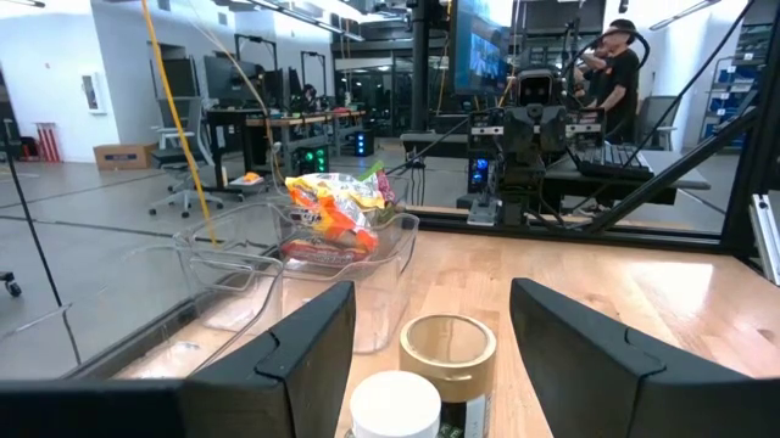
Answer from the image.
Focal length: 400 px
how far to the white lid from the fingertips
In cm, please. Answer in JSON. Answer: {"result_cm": 10.5}
